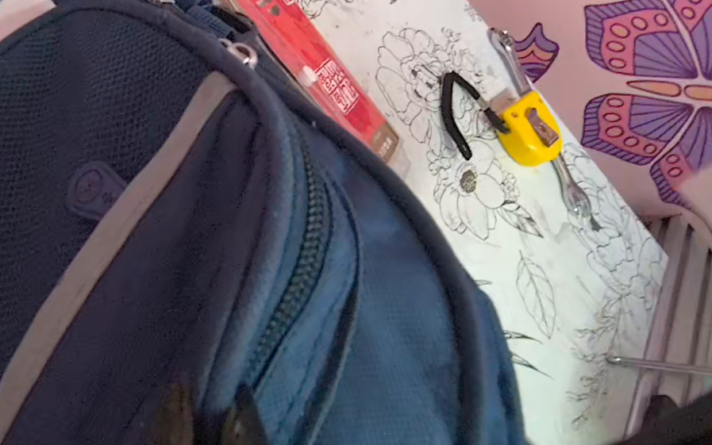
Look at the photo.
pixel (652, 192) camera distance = 667 mm
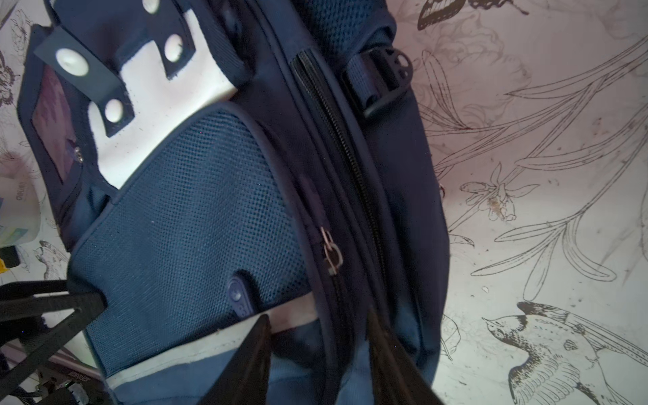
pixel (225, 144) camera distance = 100 mm
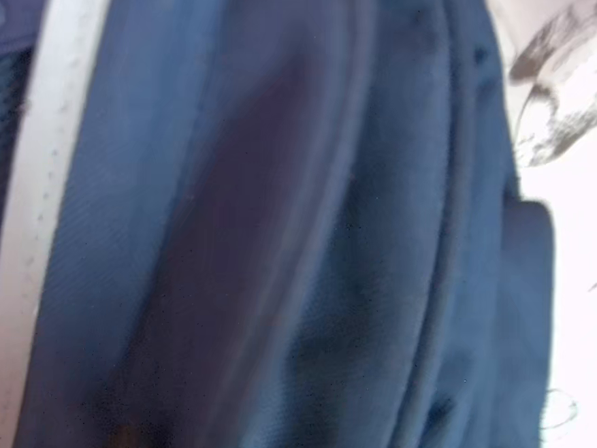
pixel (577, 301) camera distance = 199 mm
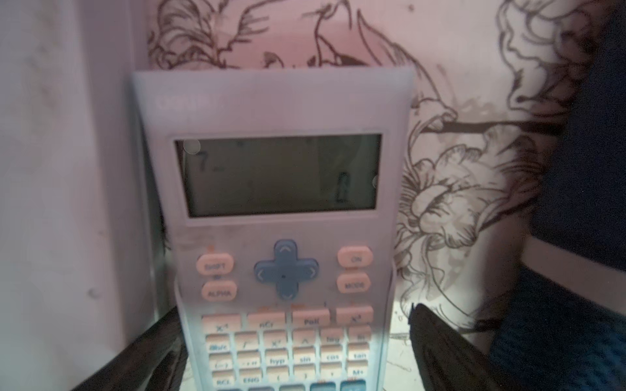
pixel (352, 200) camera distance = 70 mm
